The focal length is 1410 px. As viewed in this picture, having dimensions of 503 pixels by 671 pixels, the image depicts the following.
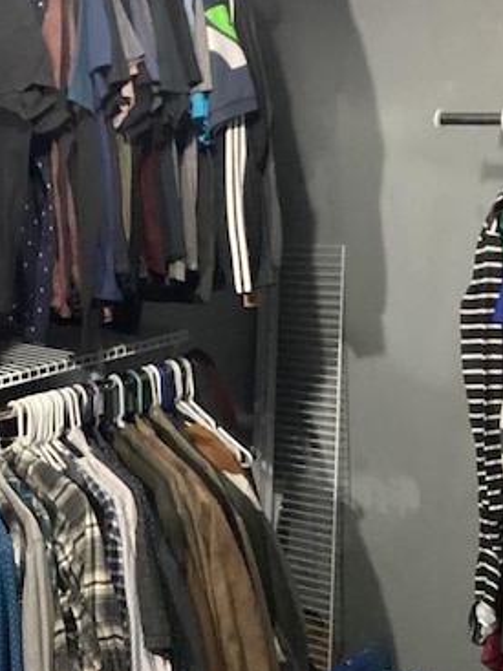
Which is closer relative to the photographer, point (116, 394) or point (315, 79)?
point (116, 394)

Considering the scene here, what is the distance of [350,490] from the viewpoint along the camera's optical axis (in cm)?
360

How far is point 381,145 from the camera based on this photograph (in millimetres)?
3391

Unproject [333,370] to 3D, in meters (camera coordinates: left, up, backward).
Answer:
(-0.21, -0.09, -3.56)

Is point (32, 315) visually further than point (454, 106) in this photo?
No

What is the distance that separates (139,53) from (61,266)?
425 mm

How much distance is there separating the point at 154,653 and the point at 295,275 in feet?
4.07

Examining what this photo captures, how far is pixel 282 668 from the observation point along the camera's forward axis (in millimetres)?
2905

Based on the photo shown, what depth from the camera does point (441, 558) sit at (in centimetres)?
346

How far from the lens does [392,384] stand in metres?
3.48

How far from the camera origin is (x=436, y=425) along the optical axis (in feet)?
11.2

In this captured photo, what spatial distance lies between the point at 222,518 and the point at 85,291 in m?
0.54

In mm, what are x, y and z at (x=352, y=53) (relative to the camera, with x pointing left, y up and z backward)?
(-243, 680, -3391)

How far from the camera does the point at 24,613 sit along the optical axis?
2.59 metres

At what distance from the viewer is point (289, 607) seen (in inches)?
116

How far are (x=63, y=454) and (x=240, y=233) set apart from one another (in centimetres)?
57

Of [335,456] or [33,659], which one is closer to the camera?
[33,659]

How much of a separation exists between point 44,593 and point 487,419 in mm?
894

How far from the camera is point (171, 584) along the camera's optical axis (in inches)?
107

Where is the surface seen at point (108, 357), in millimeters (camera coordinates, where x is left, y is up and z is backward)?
(303, -46, -2982)

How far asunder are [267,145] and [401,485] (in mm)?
1006
